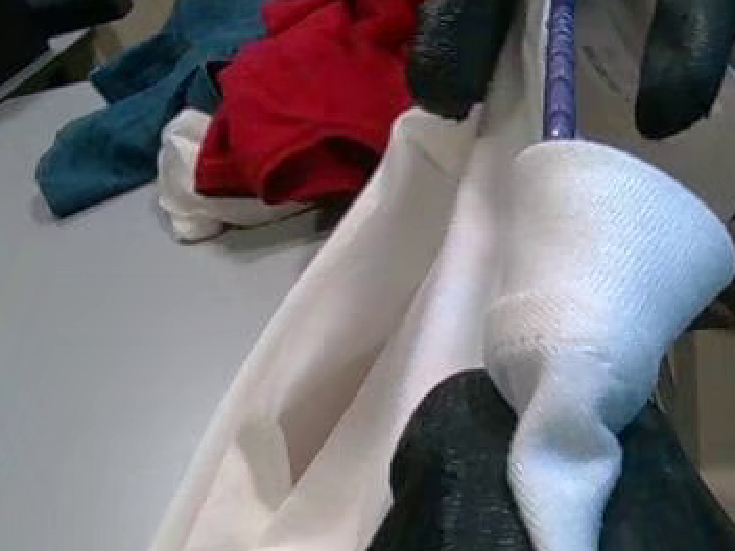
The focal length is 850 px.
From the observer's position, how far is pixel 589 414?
62 mm

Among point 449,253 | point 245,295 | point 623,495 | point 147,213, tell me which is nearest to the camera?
point 623,495

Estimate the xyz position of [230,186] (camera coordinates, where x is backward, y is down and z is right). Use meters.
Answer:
(-0.613, -0.061, -0.094)

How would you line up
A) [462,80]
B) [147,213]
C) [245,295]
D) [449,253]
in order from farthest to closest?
[147,213] > [245,295] > [462,80] > [449,253]

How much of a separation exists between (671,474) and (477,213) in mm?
81

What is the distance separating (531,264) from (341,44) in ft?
1.874

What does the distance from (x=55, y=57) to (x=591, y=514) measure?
1.408 meters

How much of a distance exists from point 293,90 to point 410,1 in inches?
6.64

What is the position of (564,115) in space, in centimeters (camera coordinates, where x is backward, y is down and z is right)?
(-10.9, -2.1, 2.6)

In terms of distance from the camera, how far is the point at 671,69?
0.503ft

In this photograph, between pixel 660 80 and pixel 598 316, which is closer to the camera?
pixel 598 316

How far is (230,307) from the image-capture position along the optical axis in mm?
545

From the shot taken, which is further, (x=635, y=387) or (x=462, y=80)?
(x=462, y=80)

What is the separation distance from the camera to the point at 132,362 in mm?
522

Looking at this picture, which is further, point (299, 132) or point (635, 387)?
point (299, 132)

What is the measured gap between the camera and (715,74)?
0.154m

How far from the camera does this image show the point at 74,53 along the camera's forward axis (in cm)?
140.5

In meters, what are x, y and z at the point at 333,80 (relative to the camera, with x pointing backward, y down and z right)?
(-0.597, -0.133, -0.022)

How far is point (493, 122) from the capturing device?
17.0 cm

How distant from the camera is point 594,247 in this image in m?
0.072

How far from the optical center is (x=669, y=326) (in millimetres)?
70

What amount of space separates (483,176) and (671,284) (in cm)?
8.6

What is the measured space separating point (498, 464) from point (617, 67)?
0.139 meters
